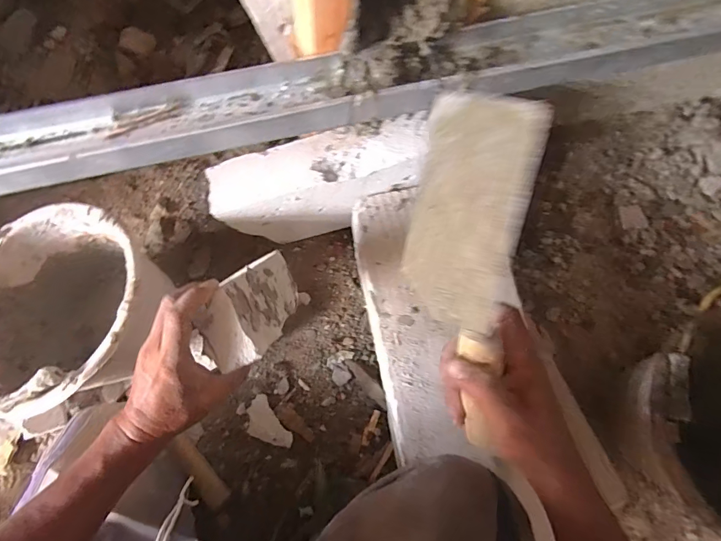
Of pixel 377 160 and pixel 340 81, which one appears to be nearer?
pixel 340 81

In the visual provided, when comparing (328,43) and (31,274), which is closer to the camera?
(328,43)

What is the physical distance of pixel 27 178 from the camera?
1.253 ft

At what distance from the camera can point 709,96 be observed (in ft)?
2.530

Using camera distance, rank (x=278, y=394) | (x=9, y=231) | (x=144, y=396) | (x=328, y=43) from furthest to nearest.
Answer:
(x=278, y=394), (x=9, y=231), (x=328, y=43), (x=144, y=396)

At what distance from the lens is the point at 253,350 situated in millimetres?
372

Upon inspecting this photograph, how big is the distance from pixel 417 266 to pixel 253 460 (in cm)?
50.1

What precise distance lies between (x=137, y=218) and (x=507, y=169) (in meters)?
0.676

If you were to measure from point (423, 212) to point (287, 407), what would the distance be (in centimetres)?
48.5

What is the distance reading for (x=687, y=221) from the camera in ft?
2.515

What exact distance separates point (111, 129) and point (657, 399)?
2.295 feet

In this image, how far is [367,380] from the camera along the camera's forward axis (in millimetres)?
681

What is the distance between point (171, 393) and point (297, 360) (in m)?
0.355

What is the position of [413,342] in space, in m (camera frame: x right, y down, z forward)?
(0.068, 0.097, 0.574)

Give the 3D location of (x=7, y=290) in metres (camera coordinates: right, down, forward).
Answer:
(-0.505, 0.028, 0.561)

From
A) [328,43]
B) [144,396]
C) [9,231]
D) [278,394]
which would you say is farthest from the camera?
[278,394]

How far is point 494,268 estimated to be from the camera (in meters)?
0.252

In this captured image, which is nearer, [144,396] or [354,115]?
[144,396]

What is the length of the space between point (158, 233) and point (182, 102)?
1.117 feet

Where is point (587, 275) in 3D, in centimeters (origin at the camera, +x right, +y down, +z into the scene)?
(37.6, 0.9, 74.8)

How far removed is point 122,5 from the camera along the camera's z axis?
2.731ft

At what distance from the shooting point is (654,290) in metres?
0.741

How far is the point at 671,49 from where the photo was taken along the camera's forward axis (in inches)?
17.62
